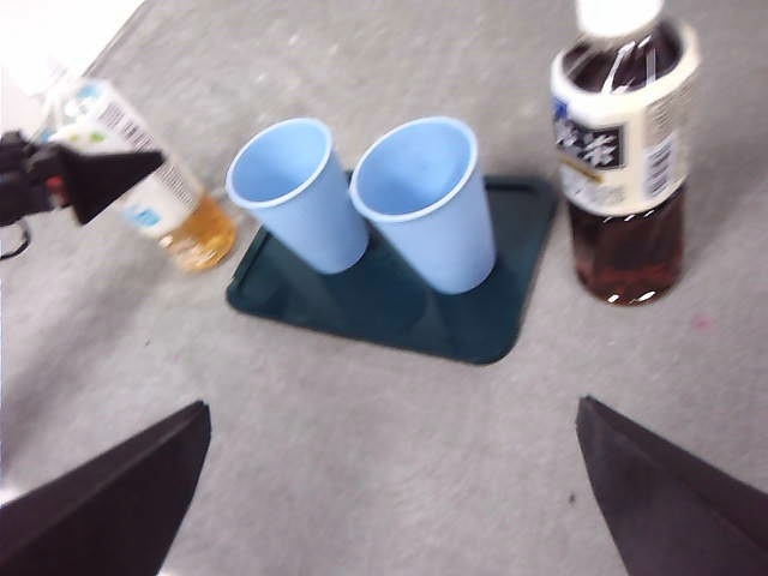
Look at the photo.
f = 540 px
**Question:** What side-to-side motion aligns the claw with the tray @ <480, 323>? Reply in plain English.
**Answer:** Probably 6.1 cm to the right.

**Question:** If the gripper moves 53 cm in the direction it points, is it still short of the tray @ <480, 323>, or not? (Y/N)
**Answer:** N

